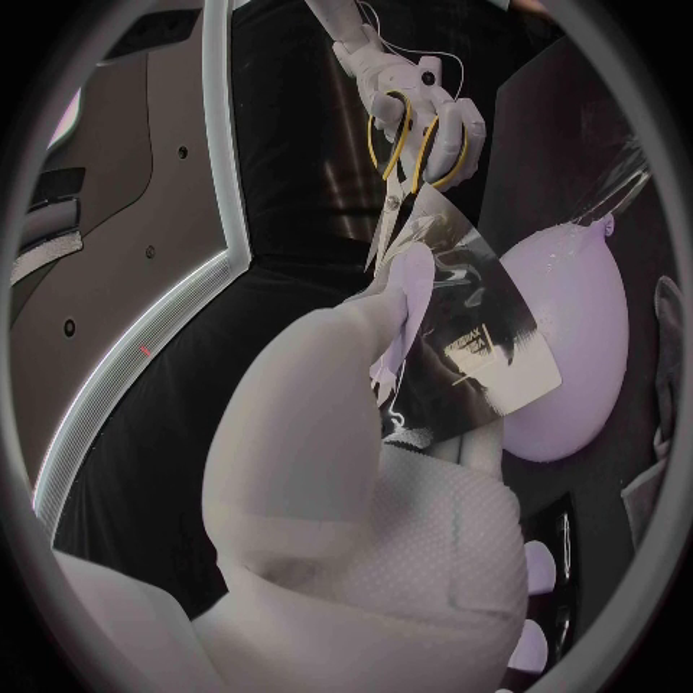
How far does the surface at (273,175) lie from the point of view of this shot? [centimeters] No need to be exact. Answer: The depth is 116 centimeters.
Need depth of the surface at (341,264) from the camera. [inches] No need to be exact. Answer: The camera is 54 inches from the surface at (341,264).
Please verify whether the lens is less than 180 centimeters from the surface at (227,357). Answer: yes
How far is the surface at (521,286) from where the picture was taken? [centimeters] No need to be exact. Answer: It's 11 centimeters away.
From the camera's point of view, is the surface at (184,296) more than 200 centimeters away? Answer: no
